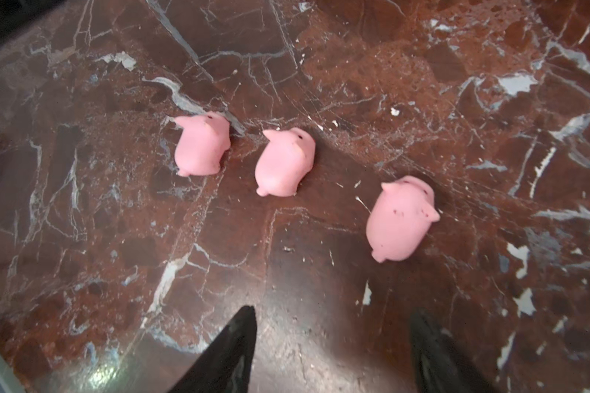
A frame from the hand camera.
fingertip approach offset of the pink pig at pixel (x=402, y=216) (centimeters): 5
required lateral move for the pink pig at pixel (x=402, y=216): right
